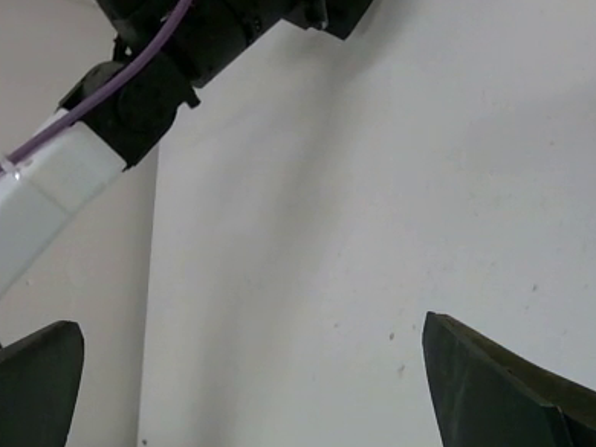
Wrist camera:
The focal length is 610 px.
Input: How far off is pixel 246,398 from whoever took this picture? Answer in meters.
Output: 0.631 m
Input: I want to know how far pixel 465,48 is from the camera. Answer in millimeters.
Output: 453 mm
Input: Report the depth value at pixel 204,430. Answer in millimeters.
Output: 699 mm
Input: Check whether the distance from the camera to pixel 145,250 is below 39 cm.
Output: No
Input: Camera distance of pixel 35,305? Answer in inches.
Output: 33.4 in
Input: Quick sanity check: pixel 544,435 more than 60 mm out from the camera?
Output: Yes
